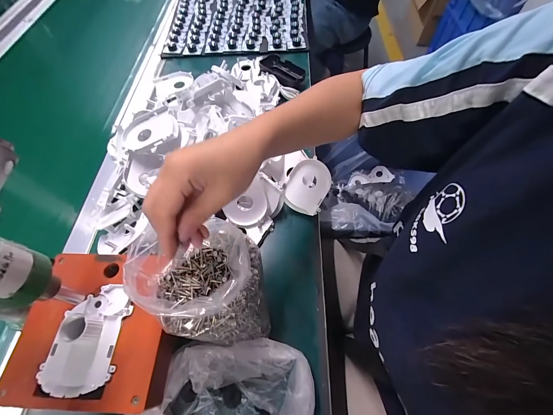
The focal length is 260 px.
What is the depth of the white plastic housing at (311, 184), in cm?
41.5
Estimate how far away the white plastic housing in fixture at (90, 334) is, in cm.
26.1
